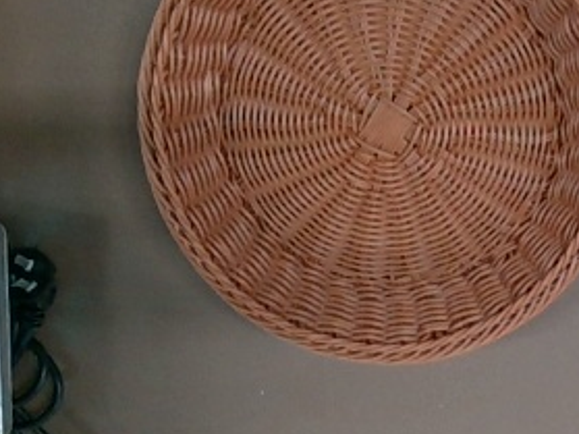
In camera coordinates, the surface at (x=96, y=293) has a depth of 61.1 centimeters.
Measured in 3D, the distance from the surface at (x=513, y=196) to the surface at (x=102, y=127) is 27.8 centimeters.
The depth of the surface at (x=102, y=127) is 57.7 centimeters.
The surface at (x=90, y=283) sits 60.9 centimeters from the camera.
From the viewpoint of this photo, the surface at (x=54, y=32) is 56.8 centimeters away.
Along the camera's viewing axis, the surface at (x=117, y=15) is 55.7 centimeters out.
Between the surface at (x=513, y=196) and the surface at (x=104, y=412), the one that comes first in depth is the surface at (x=513, y=196).
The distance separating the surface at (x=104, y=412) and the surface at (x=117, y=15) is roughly 29.0 centimeters.
